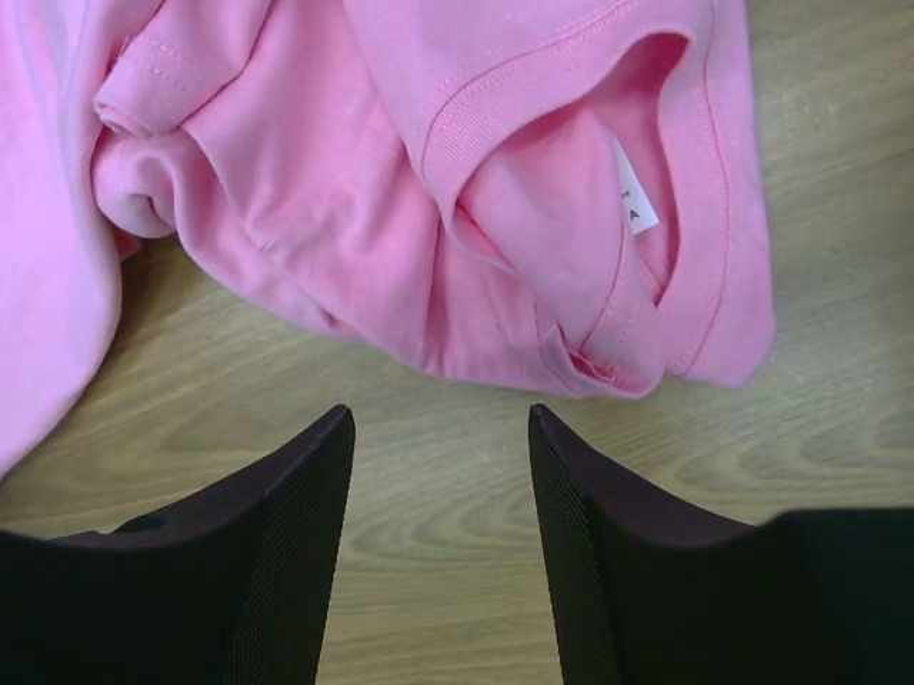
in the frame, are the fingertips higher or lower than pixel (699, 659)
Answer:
Higher.
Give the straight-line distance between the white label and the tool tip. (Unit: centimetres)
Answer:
8.6 centimetres.
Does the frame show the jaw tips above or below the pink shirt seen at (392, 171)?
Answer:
Below.
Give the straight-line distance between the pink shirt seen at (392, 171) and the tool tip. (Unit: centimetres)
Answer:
8.1 centimetres.
